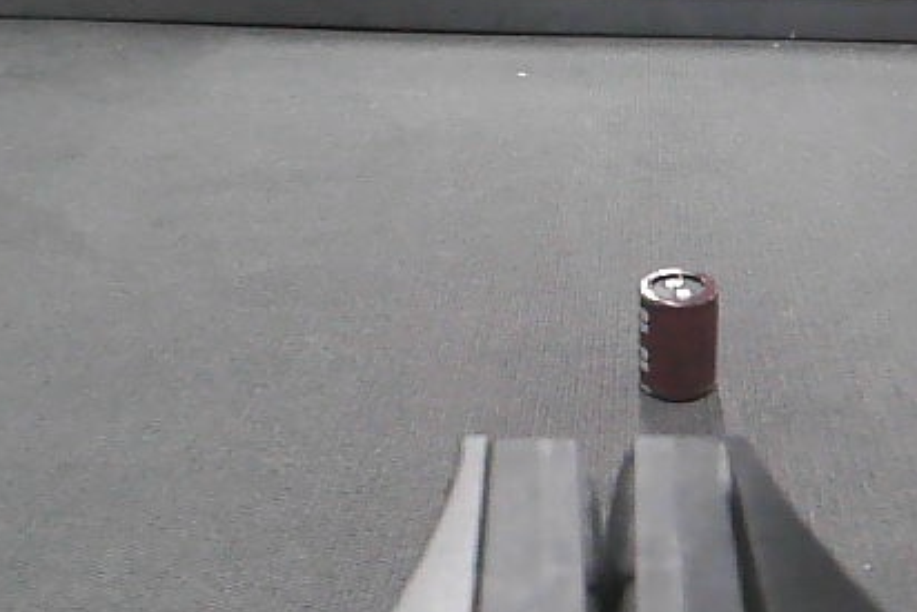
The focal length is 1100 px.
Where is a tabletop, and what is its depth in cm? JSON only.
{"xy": [230, 303], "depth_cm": 48.3}
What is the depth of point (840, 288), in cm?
49.8
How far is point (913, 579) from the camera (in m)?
0.328
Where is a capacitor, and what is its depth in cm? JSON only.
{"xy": [677, 337], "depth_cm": 39.4}
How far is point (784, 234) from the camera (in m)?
0.551
